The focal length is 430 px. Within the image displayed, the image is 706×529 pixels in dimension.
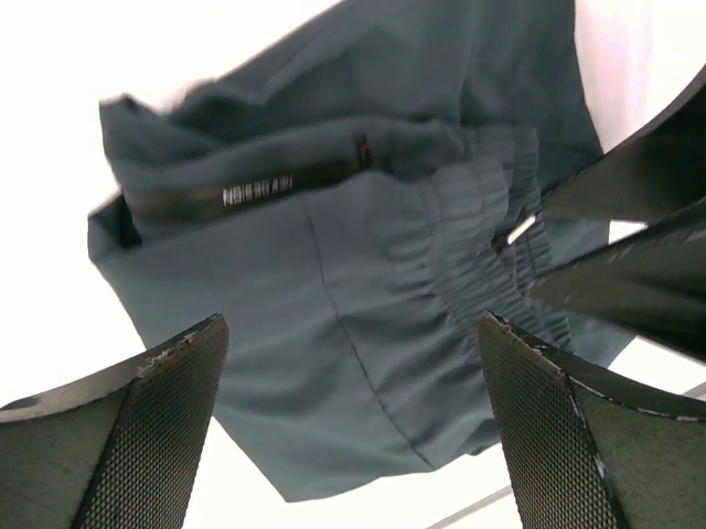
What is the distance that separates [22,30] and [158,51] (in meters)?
0.048

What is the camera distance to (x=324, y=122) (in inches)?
8.13

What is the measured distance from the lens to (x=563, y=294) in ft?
0.595

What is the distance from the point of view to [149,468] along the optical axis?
0.092 meters

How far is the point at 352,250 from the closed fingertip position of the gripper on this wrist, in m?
0.057

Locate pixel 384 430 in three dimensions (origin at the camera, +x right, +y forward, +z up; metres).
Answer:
(0.017, 0.253, -0.100)

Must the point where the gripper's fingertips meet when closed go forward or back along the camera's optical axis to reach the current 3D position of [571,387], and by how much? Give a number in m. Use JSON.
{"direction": "back", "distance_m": 0.066}

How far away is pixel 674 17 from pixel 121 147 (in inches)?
11.45

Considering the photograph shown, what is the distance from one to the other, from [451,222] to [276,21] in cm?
11.7

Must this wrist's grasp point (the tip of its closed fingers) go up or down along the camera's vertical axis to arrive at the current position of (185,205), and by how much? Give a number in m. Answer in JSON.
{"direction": "up", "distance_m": 0.042}

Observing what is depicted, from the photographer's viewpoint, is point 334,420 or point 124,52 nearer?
point 124,52

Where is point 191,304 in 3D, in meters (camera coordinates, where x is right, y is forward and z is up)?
(-0.075, 0.196, -0.020)

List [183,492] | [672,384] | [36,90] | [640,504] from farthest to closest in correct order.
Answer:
1. [672,384]
2. [36,90]
3. [183,492]
4. [640,504]

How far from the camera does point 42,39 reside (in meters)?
0.170

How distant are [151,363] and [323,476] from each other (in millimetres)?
222

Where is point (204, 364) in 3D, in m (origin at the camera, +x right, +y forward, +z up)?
(-0.044, 0.124, -0.030)

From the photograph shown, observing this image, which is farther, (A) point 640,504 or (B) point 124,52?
(B) point 124,52

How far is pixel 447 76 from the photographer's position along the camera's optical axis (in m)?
0.212

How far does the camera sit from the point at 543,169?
0.244 m

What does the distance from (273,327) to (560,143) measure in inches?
7.36

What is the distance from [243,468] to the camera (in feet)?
0.992

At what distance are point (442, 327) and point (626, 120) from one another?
0.163m

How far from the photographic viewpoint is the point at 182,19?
178 millimetres

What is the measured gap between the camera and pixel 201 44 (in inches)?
7.19

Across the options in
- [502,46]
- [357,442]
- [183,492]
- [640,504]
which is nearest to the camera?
[640,504]

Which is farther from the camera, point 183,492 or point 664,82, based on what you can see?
point 664,82

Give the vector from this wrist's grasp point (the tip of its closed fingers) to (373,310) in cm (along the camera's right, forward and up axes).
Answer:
(1.2, 8.9, -0.9)
